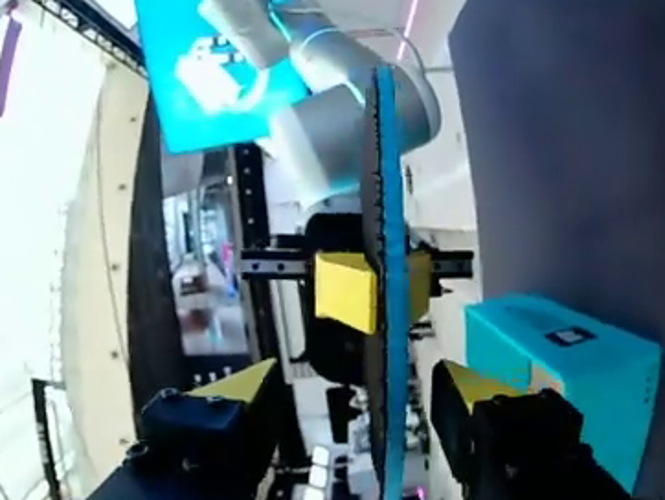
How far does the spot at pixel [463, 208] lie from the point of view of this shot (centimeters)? Its depth is about 361 centimeters.
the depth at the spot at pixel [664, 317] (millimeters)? Roughly 301 millimeters.
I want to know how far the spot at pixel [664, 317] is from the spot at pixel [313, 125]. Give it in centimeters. My estimate is 42 centimeters.
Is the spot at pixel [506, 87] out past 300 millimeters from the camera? yes
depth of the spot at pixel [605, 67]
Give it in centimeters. Approximately 34 centimeters.
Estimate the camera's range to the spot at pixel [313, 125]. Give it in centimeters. Looks like 35 centimeters.
